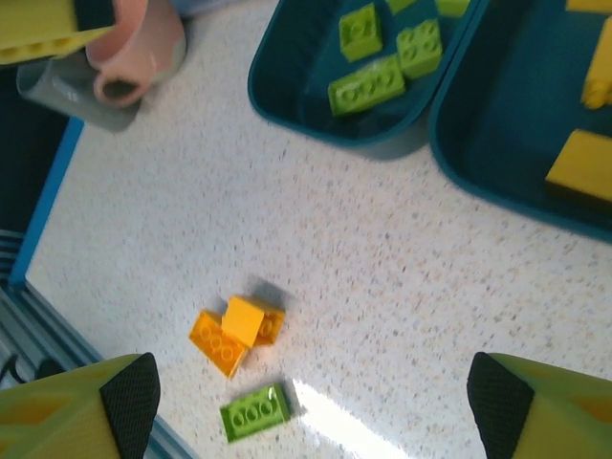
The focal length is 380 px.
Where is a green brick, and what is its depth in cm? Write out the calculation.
Pixel: (260, 410)
Edges: (247, 395), (261, 430)
Size in the image = √((261 - 247)² + (430 - 395)²) = 38 px
Actual size ≈ 3.0 cm
Depth = focal length · actual size / size in the image = 380 · 3.0 / 38 = 30.0 cm
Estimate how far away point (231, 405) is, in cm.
33.0
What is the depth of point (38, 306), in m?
0.55
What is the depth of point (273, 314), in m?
0.32
